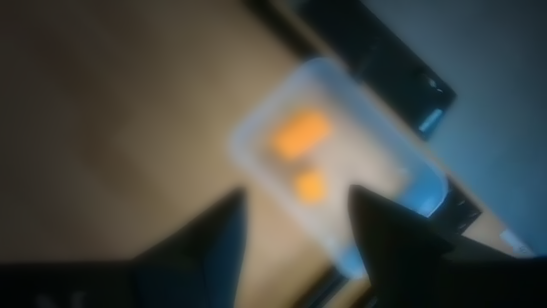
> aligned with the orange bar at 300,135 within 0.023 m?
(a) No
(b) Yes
(a) No
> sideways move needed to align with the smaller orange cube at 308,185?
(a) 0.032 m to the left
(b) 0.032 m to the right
(b) 0.032 m to the right
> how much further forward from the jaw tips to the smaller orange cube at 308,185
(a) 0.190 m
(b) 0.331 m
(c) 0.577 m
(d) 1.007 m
(a) 0.190 m
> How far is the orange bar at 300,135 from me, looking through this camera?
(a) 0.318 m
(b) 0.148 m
(a) 0.318 m
